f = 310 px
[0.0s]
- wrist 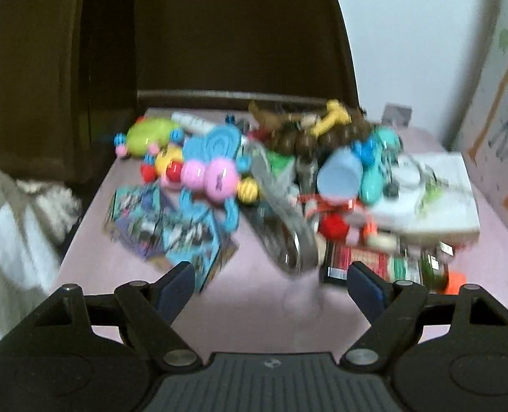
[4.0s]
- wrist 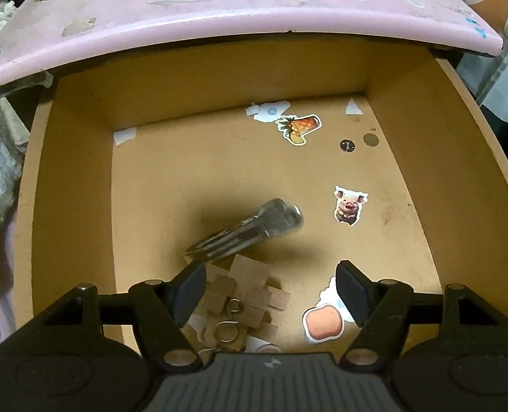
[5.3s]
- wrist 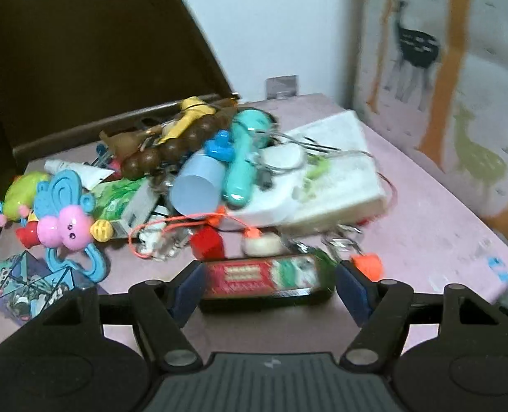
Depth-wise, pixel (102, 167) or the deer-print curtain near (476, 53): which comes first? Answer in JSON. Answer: {"result": "deer-print curtain near (476, 53)"}
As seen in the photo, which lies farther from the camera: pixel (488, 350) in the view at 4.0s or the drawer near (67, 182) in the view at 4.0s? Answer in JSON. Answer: {"result": "drawer near (67, 182) in the view at 4.0s"}
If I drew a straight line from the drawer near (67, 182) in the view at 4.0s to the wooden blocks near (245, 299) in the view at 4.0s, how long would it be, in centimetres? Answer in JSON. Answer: {"result_cm": 17.7}
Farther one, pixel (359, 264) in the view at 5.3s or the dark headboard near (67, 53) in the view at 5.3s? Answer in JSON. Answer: {"result": "dark headboard near (67, 53) in the view at 5.3s"}
